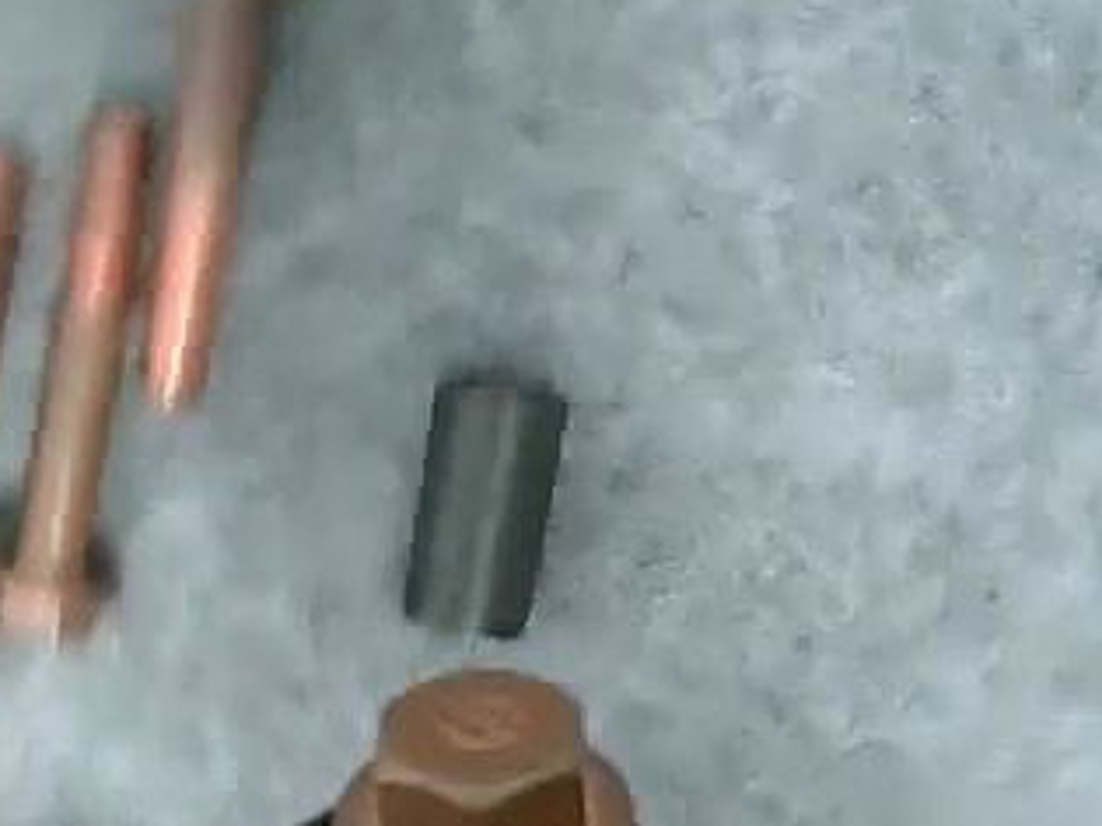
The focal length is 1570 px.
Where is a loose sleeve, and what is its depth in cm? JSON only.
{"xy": [488, 505], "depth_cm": 20.9}
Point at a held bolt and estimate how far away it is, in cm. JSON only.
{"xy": [477, 820], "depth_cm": 10.6}
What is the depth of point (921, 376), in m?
0.216
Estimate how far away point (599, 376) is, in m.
0.220
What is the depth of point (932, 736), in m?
0.229
